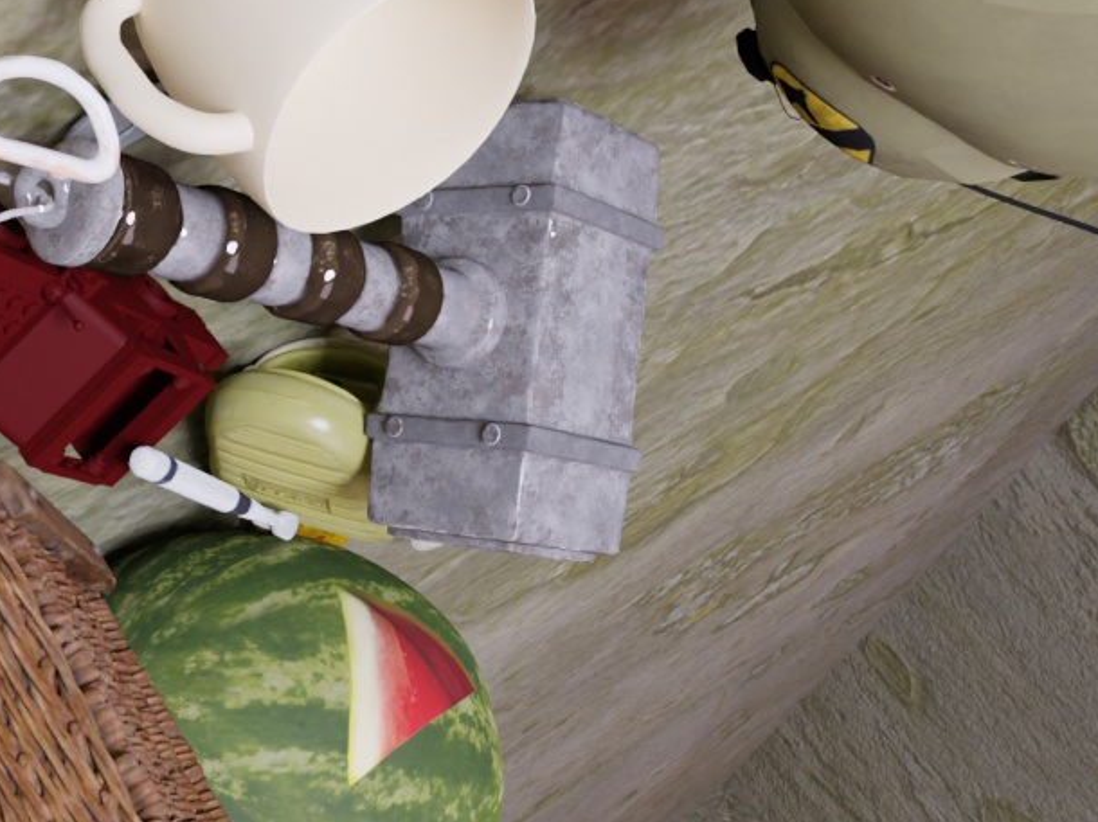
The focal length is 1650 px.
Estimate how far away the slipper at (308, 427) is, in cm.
74.2
